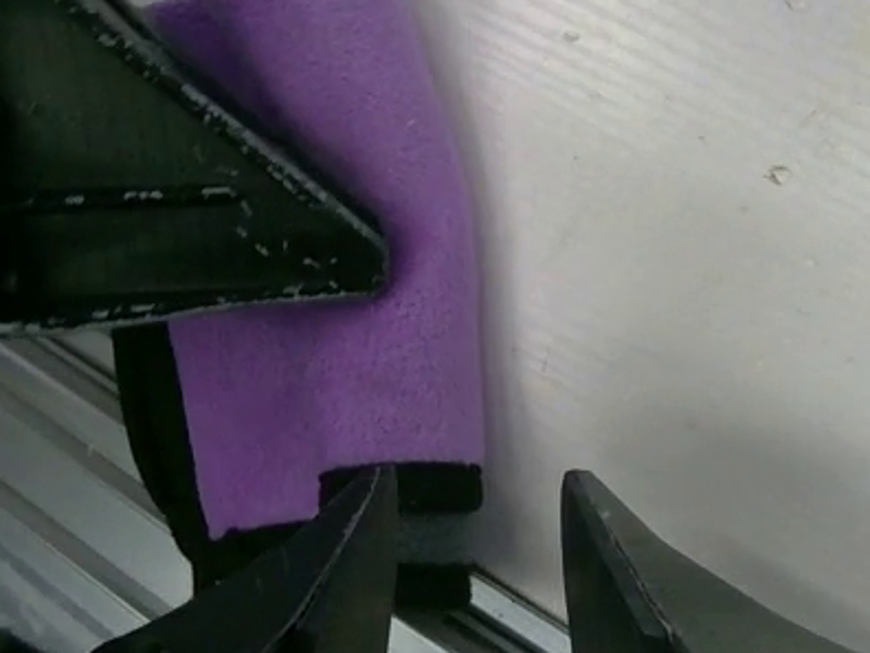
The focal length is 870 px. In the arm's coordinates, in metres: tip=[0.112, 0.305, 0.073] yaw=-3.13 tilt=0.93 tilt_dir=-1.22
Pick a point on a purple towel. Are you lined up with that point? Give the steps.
Purple towel: pixel (295, 20)
Going straight down, the gripper lands at: (586, 458)
Error right in the image ≈ -0.046 m
Error up in the image ≈ 0.093 m
Image right, in the arm's axes = (cos(yaw), sin(yaw)) = (cos(-3.13), sin(-3.13)) = (-1.000, -0.012)
Image up, in the arm's axes = (-sin(yaw), cos(yaw)) = (0.012, -1.000)
Move = error right · image right + error up · image up = -0.046 · (-1.000, -0.012) + 0.093 · (0.012, -1.000) = (0.047, -0.092) m
Goal = tip + move = (0.112, 0.305) + (0.047, -0.092) = (0.159, 0.213) m
Distance to move = √(0.047² + (-0.092)²) = 0.103 m
Lined up (within 0.02 m)? 0.103 ≥ 0.02, so no
